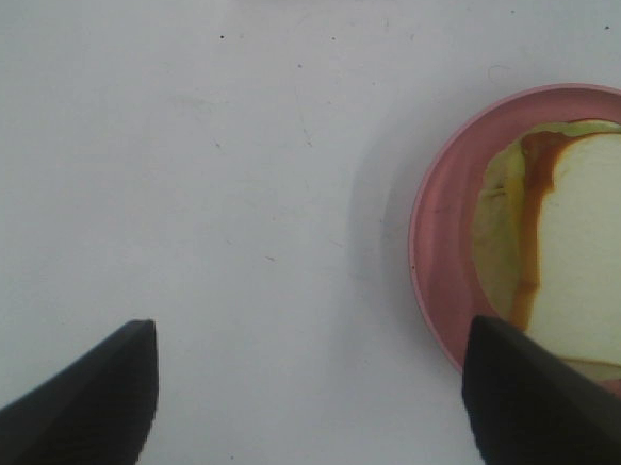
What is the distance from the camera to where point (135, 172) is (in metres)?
0.347

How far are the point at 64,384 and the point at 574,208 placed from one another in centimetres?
28.6

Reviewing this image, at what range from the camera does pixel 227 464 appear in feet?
1.062

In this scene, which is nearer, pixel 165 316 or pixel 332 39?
pixel 165 316

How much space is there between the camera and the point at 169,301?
0.336 metres

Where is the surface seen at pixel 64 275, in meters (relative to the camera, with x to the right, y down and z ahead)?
(-0.154, 0.026, 0.336)

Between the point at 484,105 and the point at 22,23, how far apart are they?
12.47 inches

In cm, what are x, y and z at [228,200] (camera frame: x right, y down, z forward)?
(-5.4, -2.1, 34.7)

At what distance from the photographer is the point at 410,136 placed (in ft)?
1.176

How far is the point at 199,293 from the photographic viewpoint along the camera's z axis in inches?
13.29

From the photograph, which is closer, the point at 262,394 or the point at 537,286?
the point at 537,286

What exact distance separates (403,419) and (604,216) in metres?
0.167

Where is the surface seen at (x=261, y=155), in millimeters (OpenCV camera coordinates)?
(-33, -51, 352)

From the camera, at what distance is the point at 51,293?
0.334 metres

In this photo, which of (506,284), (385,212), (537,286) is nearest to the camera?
(537,286)

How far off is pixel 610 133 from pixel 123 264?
0.304 metres

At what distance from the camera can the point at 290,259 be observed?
34.3 centimetres

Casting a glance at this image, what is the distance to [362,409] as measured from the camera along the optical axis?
0.331 meters

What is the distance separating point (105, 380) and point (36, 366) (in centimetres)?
27.6

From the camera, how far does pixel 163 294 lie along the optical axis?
0.337m

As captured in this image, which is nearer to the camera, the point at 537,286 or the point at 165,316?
the point at 537,286

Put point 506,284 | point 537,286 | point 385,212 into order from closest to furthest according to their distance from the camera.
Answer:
point 537,286 → point 506,284 → point 385,212
